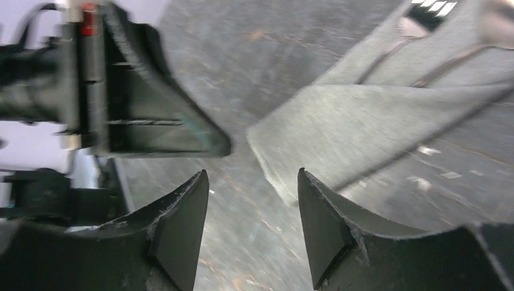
(1) Which way should I jog the tool to line it up with the spoon located at <497, 17>, left or right?
Solution: right
(2) How far must the jaws travel forward to reach the level of the spoon located at <497, 17>? Roughly is fine.
Solution: 82 millimeters
